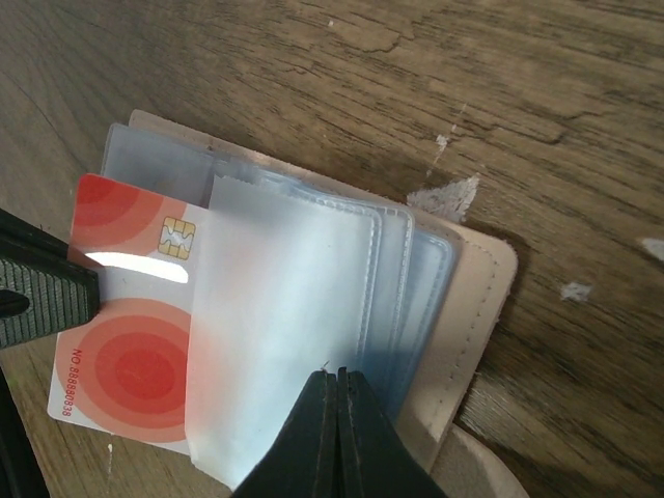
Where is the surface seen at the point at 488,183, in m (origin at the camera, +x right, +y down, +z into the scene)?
(0.033, -0.014, 0.084)

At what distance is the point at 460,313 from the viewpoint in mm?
84

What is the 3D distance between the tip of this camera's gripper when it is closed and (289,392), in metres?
0.015

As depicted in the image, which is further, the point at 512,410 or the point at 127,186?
the point at 127,186

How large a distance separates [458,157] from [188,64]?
111 mm

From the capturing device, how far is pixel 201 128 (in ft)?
0.470

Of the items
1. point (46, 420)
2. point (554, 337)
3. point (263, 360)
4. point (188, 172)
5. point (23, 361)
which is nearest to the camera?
point (554, 337)

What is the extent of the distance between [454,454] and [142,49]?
18.4 centimetres

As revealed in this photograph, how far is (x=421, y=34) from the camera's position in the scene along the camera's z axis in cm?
9.3

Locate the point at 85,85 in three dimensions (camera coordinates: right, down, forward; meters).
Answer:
(-0.122, -0.082, 0.200)

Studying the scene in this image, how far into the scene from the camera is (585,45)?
7.4 cm

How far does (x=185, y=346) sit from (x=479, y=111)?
101mm

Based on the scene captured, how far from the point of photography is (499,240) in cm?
8.2

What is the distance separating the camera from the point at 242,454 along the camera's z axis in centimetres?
11.6

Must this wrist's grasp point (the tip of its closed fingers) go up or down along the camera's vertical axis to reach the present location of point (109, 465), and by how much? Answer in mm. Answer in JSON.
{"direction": "down", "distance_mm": 68}

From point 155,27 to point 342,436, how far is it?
169 mm

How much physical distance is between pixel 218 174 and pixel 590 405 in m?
0.108

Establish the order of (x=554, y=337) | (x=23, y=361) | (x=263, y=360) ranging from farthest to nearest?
(x=23, y=361), (x=263, y=360), (x=554, y=337)

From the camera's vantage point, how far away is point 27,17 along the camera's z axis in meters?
0.248

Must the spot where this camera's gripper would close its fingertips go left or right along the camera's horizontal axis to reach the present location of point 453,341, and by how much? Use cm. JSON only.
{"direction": "right", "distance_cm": 2.5}

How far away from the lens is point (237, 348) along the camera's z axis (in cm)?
11.2

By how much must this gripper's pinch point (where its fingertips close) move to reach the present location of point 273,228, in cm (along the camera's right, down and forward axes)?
(-1.6, -4.0, 0.9)

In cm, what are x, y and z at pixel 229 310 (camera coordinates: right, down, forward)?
(-2.8, 1.7, 11.2)

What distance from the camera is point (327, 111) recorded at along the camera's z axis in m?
0.110

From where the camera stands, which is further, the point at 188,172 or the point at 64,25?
the point at 64,25

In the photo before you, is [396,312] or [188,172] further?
[188,172]
